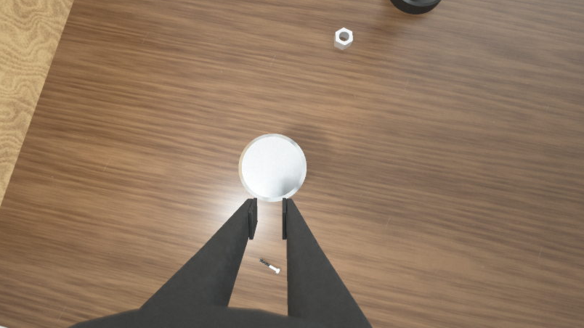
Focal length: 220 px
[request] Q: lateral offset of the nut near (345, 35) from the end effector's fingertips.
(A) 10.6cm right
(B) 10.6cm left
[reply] A
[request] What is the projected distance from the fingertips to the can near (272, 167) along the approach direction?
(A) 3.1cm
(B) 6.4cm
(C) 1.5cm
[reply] B
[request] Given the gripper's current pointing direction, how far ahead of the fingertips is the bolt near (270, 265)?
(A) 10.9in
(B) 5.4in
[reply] B
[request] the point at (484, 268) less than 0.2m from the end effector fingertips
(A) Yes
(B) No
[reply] B
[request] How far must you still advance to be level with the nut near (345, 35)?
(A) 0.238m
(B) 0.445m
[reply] A
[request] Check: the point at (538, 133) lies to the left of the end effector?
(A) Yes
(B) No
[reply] B
